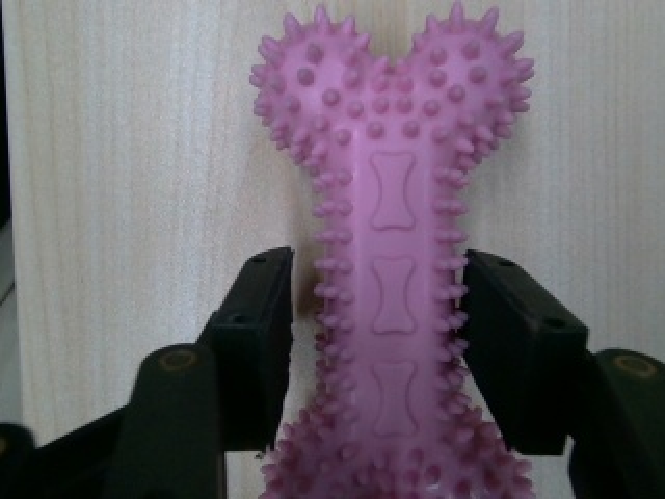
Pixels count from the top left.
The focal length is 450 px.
Does the surface at (208, 159) appear closer to the camera than the pink spiked bone toy at (393, 188) in this picture? Return a boolean. false
depth from camera for the surface at (75, 57) ~11.8 cm
is the surface at (325, 269) more distant from the lens than the surface at (281, 208)
Return a boolean. false
Let me check the distance from the surface at (208, 159) to the pink spiked bone toy at (393, 188). ~6.1 cm
Camera-to-surface at (296, 464) range? ~8.0 cm
